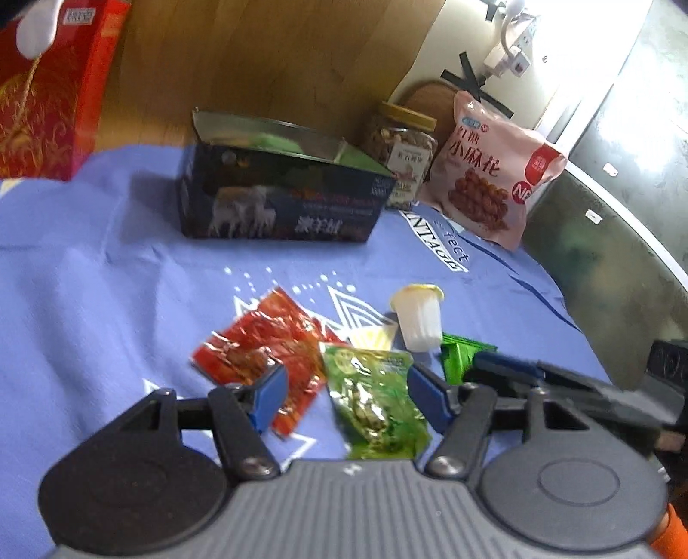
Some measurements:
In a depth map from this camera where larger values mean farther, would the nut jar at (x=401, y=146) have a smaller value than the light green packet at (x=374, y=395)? no
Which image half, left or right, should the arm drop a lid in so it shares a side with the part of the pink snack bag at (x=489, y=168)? right
